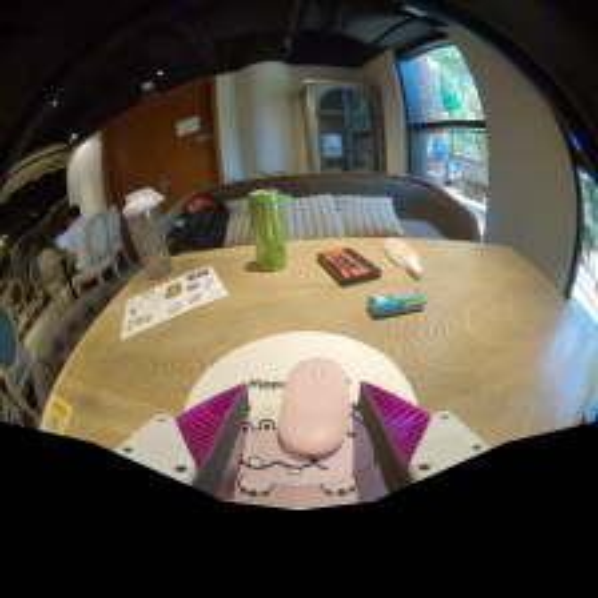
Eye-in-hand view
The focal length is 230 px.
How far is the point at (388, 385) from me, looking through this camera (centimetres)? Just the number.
21
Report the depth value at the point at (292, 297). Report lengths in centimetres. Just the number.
36
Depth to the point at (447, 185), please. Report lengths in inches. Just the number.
59
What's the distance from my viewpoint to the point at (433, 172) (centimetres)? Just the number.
163
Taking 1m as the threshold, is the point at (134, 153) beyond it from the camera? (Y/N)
Y.
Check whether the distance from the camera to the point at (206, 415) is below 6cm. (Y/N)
N.
